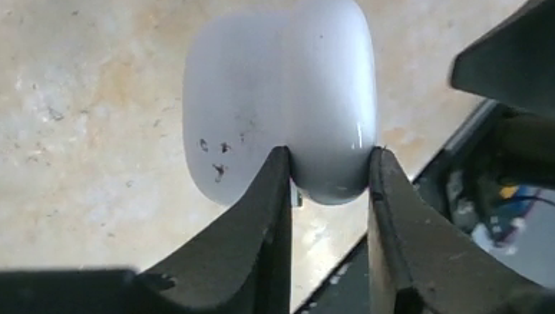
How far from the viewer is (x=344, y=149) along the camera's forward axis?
13.8cm

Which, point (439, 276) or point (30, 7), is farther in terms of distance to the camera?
point (30, 7)

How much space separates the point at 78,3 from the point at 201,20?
2.43 inches

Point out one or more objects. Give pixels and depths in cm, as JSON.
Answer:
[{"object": "case", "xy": [283, 99], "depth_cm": 14.6}]

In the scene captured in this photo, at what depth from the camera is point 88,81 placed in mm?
256

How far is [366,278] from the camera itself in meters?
0.424

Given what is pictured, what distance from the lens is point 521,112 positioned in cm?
52.7

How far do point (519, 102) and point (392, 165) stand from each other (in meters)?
0.129

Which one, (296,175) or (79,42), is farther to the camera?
(79,42)

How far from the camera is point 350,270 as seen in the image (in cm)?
41.1

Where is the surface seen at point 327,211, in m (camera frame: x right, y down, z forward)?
(0.032, 0.033, 0.386)

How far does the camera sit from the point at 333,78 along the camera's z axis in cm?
13.8

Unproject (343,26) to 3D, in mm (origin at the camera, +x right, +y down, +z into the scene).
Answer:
(15, -30, 141)

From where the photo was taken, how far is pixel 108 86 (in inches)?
10.35

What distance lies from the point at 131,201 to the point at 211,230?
19.0cm

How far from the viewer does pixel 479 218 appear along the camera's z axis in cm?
52.1

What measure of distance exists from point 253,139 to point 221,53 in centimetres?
2.5

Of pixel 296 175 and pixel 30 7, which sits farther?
pixel 30 7
